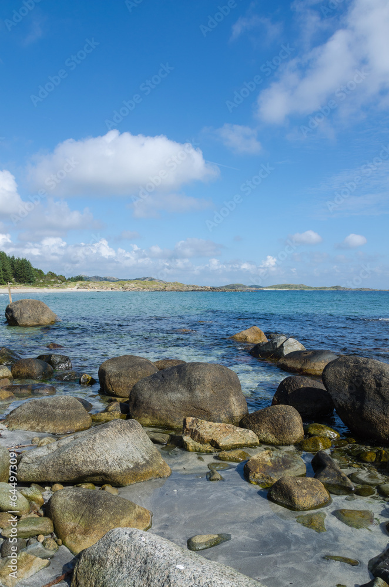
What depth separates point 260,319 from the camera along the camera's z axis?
31.3 m

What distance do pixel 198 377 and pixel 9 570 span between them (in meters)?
4.78

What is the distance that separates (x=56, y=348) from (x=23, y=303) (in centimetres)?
1154

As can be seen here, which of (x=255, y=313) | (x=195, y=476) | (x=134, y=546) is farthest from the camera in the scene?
(x=255, y=313)

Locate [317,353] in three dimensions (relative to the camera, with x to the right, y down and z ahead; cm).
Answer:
(448, 218, 1302)

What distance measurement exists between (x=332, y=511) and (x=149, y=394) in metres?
4.23

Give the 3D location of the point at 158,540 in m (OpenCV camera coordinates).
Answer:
(-0.32, 2.18, 3.14)

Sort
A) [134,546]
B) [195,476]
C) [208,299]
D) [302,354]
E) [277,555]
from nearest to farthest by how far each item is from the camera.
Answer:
[134,546] → [277,555] → [195,476] → [302,354] → [208,299]

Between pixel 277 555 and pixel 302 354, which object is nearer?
pixel 277 555

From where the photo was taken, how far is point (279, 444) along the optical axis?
6.67 metres

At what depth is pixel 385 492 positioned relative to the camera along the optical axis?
4.96m

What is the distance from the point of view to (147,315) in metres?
33.5

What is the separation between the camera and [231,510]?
14.7ft

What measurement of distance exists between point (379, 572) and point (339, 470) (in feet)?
6.60

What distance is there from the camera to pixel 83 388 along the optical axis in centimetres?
1048

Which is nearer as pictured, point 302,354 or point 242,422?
point 242,422

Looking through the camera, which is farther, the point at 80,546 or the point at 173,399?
the point at 173,399

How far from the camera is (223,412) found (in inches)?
295

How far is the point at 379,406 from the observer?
6.81 metres

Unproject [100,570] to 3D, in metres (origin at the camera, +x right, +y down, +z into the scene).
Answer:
(-0.80, 2.38, 3.04)

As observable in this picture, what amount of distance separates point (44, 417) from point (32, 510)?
307 cm

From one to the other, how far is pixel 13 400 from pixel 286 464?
22.7 feet

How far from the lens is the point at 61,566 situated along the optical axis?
11.3 ft
